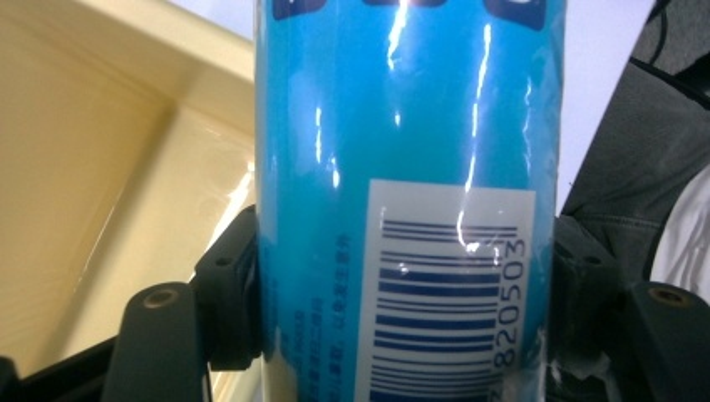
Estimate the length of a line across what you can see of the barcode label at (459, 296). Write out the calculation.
Real size: about 2.8 cm
Opposite edges: (363, 289), (523, 302)
Size in pixels = sqrt((523 - 363)^2 + (302 - 289)^2) = 161 px
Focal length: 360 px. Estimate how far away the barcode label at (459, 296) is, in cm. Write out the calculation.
Distance = focal length * real size / size in pixels = 360 * 2.8 / 161 = 6.3 cm
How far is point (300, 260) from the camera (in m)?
0.064
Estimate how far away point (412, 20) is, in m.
0.054
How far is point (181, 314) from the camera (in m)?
0.062
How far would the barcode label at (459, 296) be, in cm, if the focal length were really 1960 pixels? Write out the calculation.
Distance = focal length * real size / size in pixels = 1960 * 2.8 / 161 = 34.1 cm
